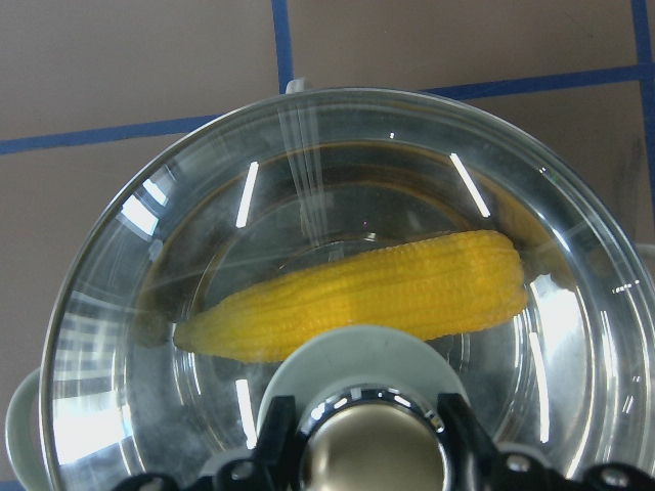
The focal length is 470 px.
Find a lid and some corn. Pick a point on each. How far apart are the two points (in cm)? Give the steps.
Lid: pixel (299, 181), depth ≈ 23.6 cm
Corn: pixel (453, 283), depth ≈ 22.1 cm
Difference across the image ≈ 8.8 cm
Depth difference = 23.6 - 22.1 = 1.5 cm
Total distance = √(difference across the image² + depth difference²) = √(8.8² + 1.5²) = 8.9 cm
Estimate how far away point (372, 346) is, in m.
0.159
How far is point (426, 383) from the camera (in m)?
0.154
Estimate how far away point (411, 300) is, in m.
0.222
